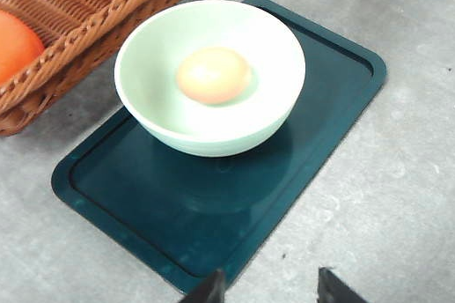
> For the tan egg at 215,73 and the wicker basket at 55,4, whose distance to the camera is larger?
The wicker basket
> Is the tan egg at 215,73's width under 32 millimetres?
No
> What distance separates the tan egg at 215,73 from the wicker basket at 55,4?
0.202 metres
